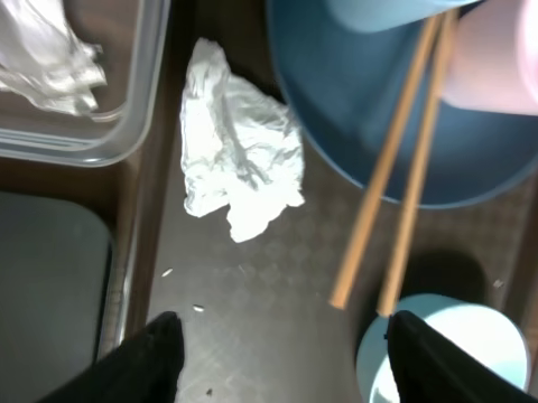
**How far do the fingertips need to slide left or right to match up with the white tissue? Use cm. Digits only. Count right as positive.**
-2.2

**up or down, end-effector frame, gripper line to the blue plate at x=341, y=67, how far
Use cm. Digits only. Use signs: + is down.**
-4.8

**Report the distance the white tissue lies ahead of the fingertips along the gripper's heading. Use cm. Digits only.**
11.6

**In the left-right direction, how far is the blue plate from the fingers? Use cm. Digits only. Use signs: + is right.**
3.7

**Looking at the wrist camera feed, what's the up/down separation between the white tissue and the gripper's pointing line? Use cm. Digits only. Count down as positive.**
-0.7

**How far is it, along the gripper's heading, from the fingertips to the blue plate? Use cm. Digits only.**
17.0

